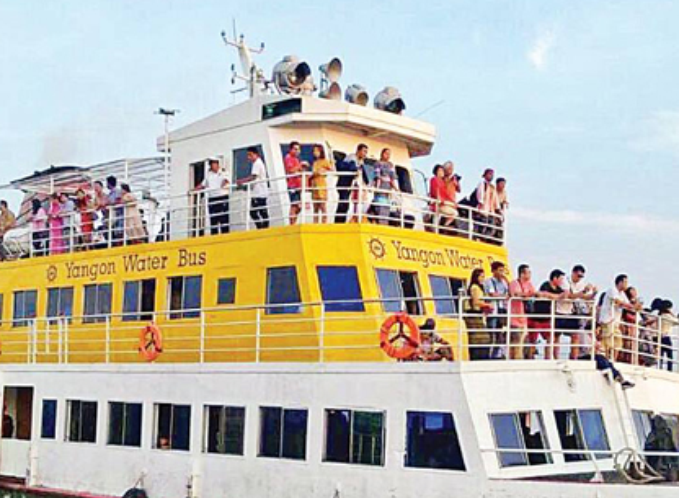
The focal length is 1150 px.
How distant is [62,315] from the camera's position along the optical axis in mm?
20132

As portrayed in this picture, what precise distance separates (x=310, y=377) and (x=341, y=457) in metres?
1.15

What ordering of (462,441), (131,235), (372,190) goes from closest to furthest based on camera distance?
1. (462,441)
2. (372,190)
3. (131,235)

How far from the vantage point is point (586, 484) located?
13.0 metres

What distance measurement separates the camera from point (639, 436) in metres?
15.4

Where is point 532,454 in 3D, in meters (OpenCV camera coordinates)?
(2.39, 2.54, 14.22)

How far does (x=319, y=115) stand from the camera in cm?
1802

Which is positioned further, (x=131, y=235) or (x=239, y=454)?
(x=131, y=235)

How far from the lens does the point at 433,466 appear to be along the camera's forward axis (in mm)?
13828

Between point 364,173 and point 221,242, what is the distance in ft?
8.09

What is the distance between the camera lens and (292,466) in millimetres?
15017

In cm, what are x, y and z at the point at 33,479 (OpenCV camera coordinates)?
(-510, 384, 1897)

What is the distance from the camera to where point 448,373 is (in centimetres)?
1388

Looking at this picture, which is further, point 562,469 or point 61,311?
point 61,311

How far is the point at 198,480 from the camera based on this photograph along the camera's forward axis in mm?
16158

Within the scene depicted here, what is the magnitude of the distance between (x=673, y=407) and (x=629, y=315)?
159 centimetres

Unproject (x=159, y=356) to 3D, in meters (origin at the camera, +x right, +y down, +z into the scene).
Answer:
(-2.81, 1.68, 17.84)

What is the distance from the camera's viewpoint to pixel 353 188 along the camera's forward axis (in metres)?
16.0

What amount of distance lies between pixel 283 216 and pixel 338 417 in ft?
12.7

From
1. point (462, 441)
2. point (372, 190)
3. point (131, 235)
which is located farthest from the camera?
point (131, 235)

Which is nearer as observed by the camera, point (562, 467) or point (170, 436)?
point (562, 467)

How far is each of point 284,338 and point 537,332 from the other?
3.77 m

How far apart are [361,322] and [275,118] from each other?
4.00 metres
